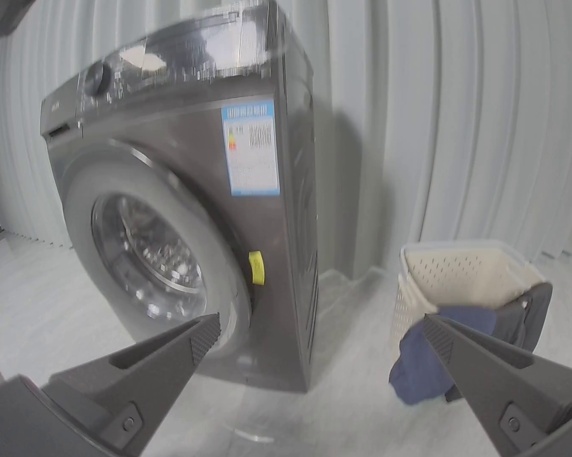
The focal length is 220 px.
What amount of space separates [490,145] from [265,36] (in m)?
0.946

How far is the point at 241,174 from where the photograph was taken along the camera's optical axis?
27.7 centimetres

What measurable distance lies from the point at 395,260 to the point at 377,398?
0.590 metres

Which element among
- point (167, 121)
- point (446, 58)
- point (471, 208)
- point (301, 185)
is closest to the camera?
point (167, 121)

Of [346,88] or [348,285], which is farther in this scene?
[348,285]

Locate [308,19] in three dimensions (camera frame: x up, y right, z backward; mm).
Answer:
(681, 51, -531)

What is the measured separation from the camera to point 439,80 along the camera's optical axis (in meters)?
0.550

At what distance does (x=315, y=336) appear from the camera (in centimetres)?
74.5

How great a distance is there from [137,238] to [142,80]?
38.1cm

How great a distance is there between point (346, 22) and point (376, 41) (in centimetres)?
12.1

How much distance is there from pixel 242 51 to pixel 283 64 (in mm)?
52

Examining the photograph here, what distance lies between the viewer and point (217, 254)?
0.293m

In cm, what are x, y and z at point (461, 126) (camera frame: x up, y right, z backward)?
(36.1, 62.9, -59.1)

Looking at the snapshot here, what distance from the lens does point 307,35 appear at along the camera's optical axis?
1.830 ft

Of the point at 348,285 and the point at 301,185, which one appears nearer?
the point at 301,185

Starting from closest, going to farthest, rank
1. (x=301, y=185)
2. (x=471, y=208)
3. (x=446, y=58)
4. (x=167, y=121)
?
(x=167, y=121) → (x=301, y=185) → (x=446, y=58) → (x=471, y=208)

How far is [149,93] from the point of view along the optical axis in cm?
24.2

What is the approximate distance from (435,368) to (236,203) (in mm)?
489

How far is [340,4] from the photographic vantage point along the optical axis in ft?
1.668

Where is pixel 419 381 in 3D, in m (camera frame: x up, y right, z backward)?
(-0.334, 0.268, -0.364)

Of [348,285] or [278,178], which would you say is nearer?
[278,178]

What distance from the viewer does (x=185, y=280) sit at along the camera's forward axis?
1.669ft

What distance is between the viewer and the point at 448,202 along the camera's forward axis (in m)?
0.736
